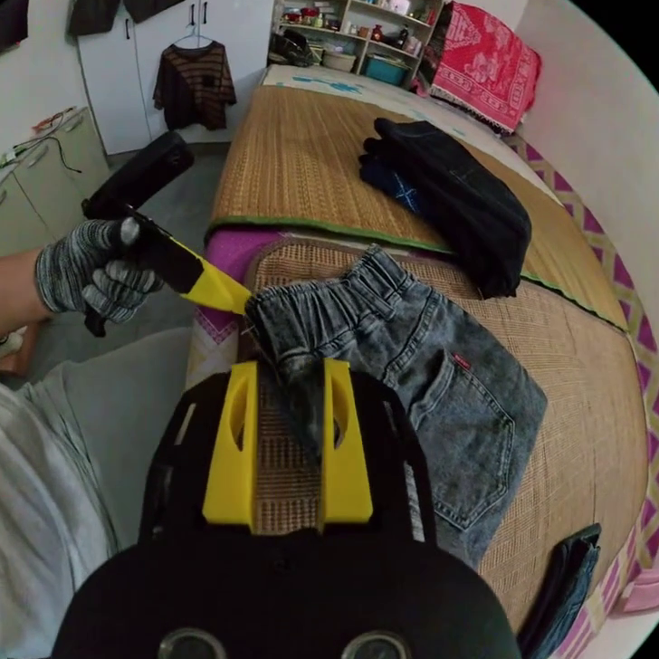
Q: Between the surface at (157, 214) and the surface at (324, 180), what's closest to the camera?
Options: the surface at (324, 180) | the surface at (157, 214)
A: the surface at (324, 180)
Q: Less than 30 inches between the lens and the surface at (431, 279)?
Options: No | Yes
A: Yes
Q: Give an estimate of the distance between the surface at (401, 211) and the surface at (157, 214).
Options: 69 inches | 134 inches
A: 69 inches
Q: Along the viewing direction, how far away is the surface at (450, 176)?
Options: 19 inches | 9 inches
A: 19 inches
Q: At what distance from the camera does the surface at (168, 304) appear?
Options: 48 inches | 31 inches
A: 48 inches
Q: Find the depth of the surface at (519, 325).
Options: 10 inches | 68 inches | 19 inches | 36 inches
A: 19 inches
